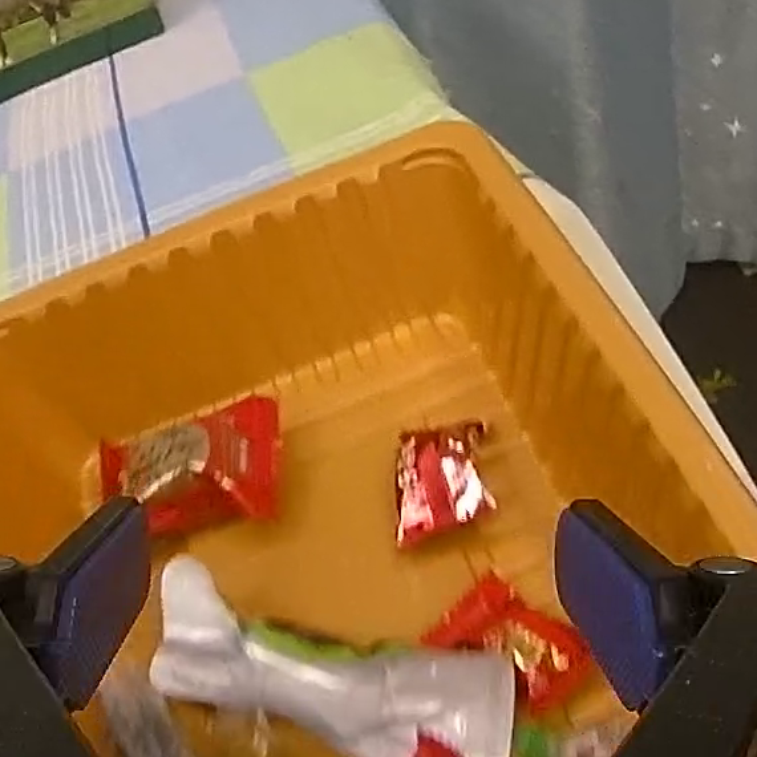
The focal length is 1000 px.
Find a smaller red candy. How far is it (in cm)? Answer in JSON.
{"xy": [440, 486], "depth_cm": 30.4}
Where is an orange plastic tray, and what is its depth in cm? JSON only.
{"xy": [39, 347], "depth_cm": 34.7}
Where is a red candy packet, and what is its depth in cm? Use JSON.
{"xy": [211, 460], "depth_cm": 31.7}
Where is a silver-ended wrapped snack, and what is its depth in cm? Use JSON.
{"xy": [331, 685], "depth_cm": 25.0}
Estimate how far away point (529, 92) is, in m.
0.95
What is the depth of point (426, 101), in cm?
47.9
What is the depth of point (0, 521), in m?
0.30
